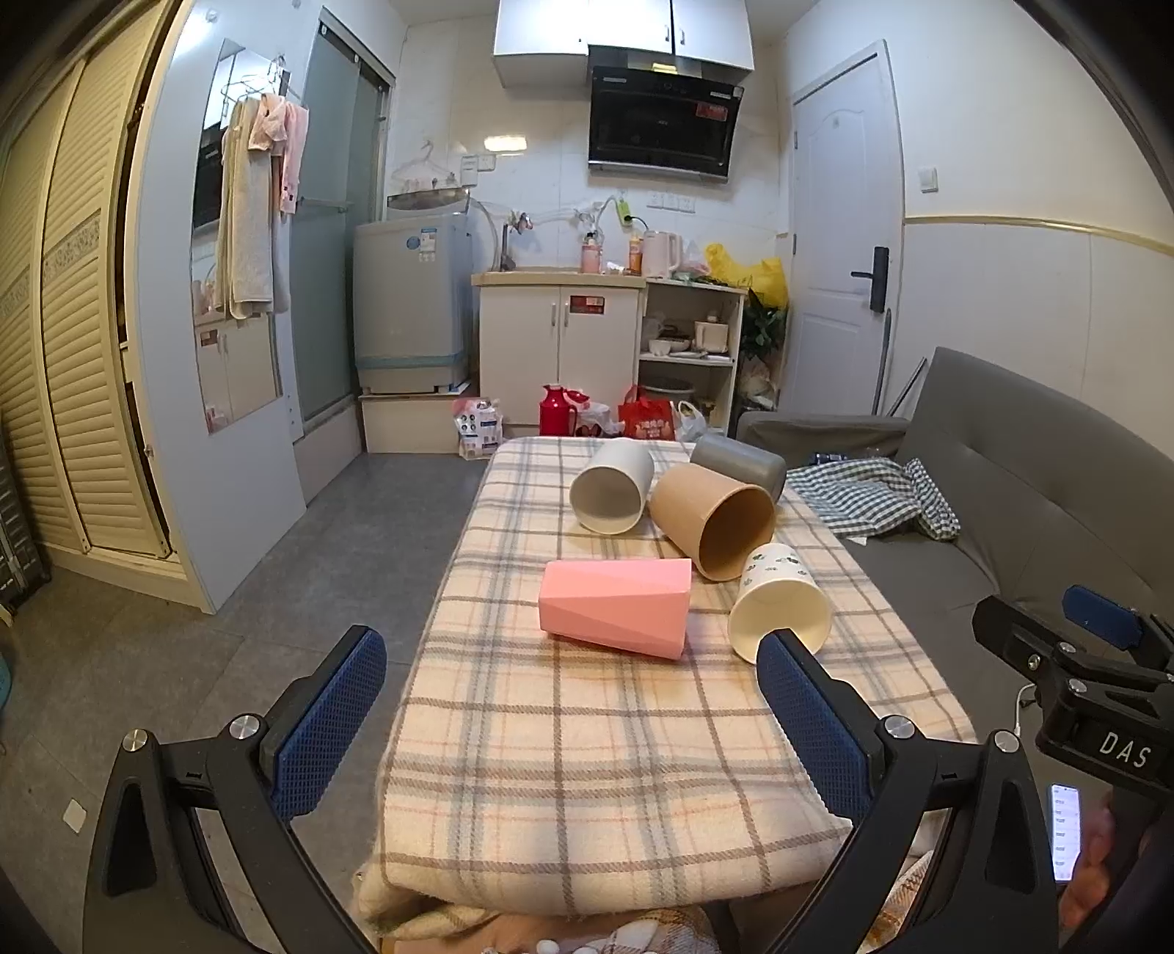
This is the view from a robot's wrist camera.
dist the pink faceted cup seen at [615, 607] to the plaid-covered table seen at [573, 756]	0.094 m
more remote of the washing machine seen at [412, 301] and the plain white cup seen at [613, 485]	the washing machine
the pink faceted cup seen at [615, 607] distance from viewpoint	0.271 m
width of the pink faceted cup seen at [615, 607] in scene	0.057 m
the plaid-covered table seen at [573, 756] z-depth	0.219 m
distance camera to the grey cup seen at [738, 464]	0.470 m
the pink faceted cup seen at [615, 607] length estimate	0.094 m
